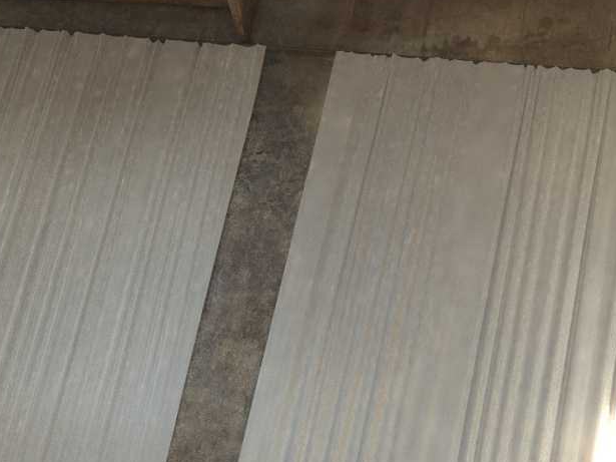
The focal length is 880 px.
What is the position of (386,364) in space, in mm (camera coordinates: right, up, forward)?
(947, -1585, 10590)

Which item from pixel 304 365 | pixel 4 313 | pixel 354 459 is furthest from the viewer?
pixel 4 313

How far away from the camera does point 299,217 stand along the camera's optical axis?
1166cm

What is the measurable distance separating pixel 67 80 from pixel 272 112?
306 centimetres

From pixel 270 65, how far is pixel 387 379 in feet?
16.1

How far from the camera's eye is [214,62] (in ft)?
42.4

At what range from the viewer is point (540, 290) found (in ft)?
35.6

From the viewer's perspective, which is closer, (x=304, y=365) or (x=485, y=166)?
(x=304, y=365)

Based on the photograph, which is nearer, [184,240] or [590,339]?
[590,339]

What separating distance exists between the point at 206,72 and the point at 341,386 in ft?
16.3

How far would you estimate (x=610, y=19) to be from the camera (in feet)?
41.2

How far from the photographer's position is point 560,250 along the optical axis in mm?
11078

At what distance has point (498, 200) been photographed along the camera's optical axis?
11.4 meters

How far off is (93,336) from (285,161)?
3.48 meters

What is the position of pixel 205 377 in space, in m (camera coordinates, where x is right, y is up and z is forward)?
(-1.29, -1.83, 11.02)

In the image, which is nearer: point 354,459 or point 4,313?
point 354,459

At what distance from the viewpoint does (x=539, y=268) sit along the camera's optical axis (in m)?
11.0

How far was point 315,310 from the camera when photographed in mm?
11144

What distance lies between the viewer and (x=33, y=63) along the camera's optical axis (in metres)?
13.3

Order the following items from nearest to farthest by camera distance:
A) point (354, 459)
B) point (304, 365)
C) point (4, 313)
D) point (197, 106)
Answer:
point (354, 459), point (304, 365), point (4, 313), point (197, 106)

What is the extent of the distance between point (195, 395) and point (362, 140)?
3.97 m

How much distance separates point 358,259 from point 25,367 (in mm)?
4530

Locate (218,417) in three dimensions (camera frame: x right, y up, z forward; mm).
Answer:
(-1102, -2291, 10759)
